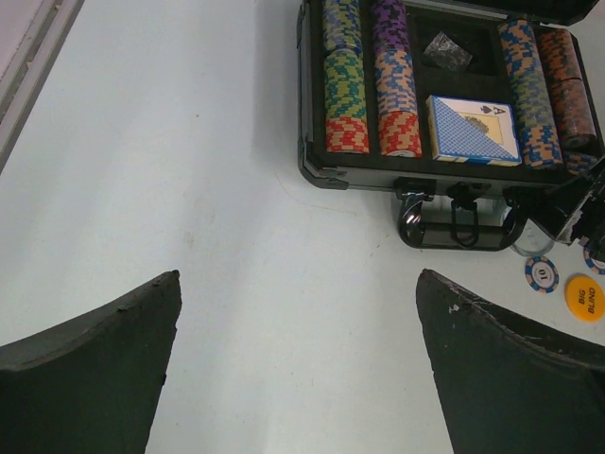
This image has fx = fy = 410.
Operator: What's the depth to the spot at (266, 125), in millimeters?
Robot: 416 mm
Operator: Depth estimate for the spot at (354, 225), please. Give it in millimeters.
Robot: 405 mm
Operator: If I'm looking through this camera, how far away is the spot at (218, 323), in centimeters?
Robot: 35.2 cm
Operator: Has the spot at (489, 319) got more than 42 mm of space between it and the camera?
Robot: Yes
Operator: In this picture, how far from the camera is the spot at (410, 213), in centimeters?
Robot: 38.5 cm
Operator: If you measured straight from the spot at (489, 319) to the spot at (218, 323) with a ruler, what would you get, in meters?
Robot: 0.289 m
